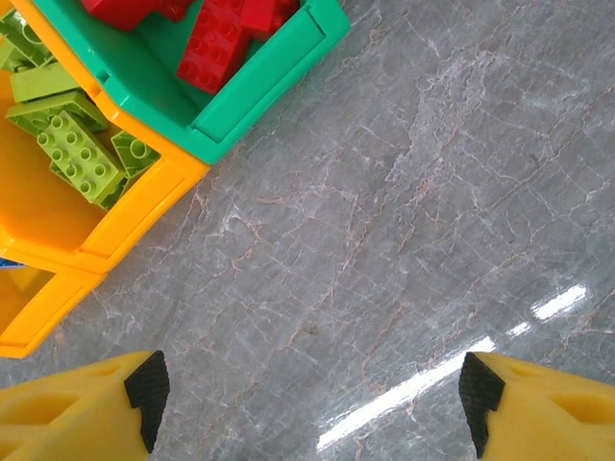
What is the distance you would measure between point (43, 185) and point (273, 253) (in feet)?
0.577

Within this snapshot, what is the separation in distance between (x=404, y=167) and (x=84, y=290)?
0.252 metres

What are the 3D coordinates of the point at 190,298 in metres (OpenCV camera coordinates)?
(-0.096, 0.057, 0.299)

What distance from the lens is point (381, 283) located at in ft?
0.854

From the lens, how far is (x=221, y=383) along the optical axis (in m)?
0.305

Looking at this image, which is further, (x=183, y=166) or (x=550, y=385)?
(x=183, y=166)

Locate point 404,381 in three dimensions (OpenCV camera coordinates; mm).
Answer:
(66, 110, 267)

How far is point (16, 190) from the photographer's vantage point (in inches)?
9.97

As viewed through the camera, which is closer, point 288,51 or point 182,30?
point 288,51

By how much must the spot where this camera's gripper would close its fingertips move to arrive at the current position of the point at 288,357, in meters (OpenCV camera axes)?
(-0.018, 0.064, 0.193)

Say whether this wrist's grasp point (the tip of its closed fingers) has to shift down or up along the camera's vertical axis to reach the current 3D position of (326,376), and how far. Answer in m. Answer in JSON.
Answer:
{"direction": "down", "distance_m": 0.077}

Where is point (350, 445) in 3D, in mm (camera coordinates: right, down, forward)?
(30, 167, 286)

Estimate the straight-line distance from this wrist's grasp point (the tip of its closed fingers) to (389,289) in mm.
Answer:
175

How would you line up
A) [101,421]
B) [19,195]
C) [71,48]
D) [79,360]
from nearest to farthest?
[101,421] → [71,48] → [19,195] → [79,360]

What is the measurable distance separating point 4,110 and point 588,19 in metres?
0.404

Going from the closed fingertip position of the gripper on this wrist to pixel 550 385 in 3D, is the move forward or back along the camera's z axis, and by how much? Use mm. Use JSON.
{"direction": "back", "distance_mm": 22}

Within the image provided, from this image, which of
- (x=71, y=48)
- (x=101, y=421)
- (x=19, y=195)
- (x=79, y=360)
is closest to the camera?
(x=101, y=421)

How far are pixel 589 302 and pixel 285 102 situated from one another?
232 mm

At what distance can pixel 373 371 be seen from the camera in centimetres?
27.1

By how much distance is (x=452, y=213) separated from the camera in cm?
24.2

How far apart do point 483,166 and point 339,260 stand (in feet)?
0.366

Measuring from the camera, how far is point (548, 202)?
227mm

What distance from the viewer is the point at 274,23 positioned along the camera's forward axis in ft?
0.721

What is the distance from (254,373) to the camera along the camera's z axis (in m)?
0.296

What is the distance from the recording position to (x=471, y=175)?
0.235 metres

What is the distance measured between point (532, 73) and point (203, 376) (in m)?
0.318

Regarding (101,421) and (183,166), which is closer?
(101,421)
